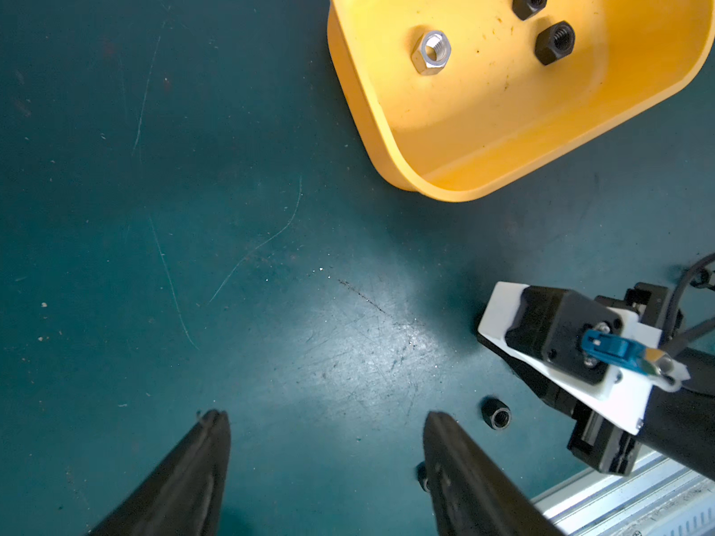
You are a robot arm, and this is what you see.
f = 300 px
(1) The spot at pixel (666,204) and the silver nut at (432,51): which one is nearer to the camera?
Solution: The silver nut at (432,51) is closer.
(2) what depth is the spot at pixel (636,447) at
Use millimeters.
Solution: Somewhere near 194 millimeters.
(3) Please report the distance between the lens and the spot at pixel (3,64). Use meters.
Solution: The spot at pixel (3,64) sits about 0.157 meters away.
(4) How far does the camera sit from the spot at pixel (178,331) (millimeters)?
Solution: Roughly 207 millimeters.
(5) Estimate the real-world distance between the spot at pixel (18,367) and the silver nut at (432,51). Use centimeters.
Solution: The distance is about 35.8 centimeters.
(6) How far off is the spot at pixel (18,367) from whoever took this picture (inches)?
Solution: About 7.1 inches.
